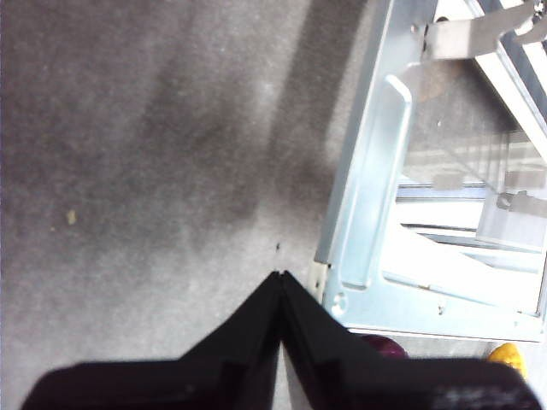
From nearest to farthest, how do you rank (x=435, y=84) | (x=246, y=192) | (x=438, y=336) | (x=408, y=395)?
1. (x=408, y=395)
2. (x=246, y=192)
3. (x=438, y=336)
4. (x=435, y=84)

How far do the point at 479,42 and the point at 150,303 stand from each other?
0.476 ft

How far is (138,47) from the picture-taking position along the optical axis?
0.12 metres

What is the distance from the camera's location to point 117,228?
0.12 metres

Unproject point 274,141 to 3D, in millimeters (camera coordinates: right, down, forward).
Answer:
(-2, -27, 160)

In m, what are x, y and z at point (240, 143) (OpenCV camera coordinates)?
(-0.015, -0.024, 0.149)

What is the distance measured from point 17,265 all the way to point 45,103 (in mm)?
45

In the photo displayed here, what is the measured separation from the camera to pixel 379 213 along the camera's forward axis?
0.429 feet

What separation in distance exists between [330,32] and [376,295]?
115 mm

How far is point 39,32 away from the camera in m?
0.10

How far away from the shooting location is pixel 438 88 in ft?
0.77

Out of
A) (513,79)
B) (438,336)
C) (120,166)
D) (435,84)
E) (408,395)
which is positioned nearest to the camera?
(408,395)

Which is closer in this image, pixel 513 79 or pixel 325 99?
pixel 325 99

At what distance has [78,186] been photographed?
0.11 metres

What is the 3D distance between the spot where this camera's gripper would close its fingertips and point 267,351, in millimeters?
29

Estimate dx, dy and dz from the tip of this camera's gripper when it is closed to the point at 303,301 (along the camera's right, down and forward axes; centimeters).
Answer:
(0.5, -0.4, -1.8)

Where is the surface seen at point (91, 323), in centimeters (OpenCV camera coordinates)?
(-5.9, 3.7, 12.2)

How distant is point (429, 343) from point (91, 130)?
0.28m

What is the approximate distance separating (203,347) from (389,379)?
0.144 ft

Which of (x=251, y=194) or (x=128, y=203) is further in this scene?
(x=251, y=194)

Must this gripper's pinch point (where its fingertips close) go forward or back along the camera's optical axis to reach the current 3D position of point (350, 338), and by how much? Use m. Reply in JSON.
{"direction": "back", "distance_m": 0.037}

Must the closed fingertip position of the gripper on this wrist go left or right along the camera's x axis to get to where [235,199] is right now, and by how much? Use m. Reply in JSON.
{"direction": "left", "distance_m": 0.018}

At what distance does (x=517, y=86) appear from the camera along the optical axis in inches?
8.55

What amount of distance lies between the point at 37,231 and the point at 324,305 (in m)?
0.08

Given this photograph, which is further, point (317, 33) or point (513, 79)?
point (513, 79)

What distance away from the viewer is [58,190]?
0.362 ft

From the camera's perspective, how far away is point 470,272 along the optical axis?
0.20 metres
